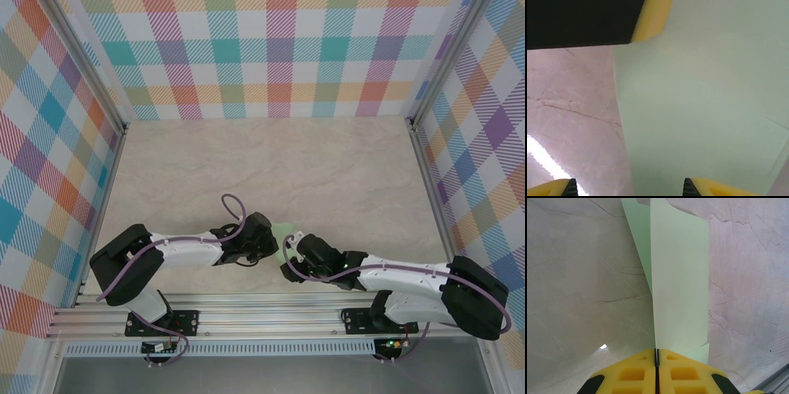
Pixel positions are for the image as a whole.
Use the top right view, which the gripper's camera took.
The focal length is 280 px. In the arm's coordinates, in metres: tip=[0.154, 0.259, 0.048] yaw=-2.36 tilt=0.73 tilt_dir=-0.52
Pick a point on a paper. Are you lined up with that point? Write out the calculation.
Paper: pixel (736, 50)
Going straight down, the gripper lands at: (650, 182)
Offset right in the image ≈ 0.044 m
Offset up in the image ≈ 0.061 m
Image right, in the arm's axes = (cos(yaw), sin(yaw)) = (cos(-2.36), sin(-2.36)) = (-0.710, -0.704)
Image up, in the arm's axes = (-sin(yaw), cos(yaw)) = (0.704, -0.710)
Move = offset right × image right + offset up × image up = 0.044 × (-0.710, -0.704) + 0.061 × (0.704, -0.710) = (0.012, -0.074) m
Goal = tip + move = (0.154, 0.259) + (0.012, -0.074) = (0.166, 0.185) m
Length of the move = √(0.012² + (-0.074)²) = 0.075 m
Lined up (within 0.02 m)? 0.075 ≥ 0.02, so no
